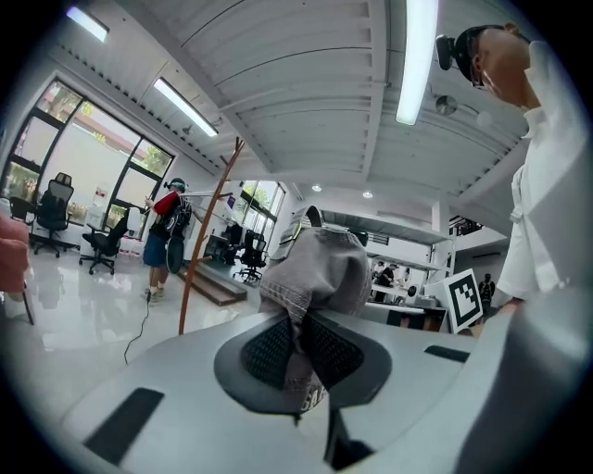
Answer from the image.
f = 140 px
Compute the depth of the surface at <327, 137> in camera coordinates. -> Estimated at 70.9 in.
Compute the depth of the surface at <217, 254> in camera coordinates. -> Estimated at 163.3 in.
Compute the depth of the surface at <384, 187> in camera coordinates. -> Estimated at 86.3 in.
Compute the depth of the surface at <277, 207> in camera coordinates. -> Estimated at 288.5 in.
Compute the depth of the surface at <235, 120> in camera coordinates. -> Estimated at 65.6 in.
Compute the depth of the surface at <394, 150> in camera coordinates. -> Estimated at 62.5 in.
